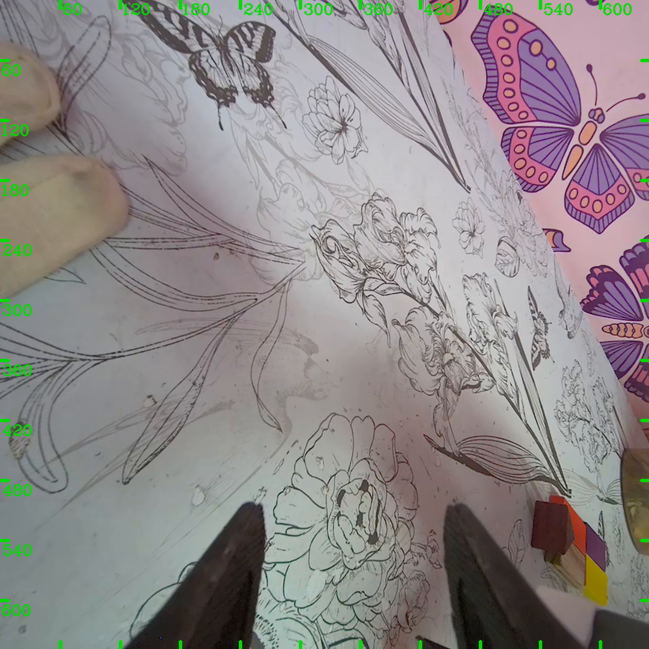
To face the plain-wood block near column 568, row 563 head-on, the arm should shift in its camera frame down.
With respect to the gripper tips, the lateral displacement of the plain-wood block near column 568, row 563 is 8.1 inches right.
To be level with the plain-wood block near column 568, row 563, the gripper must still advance 6.0 inches.
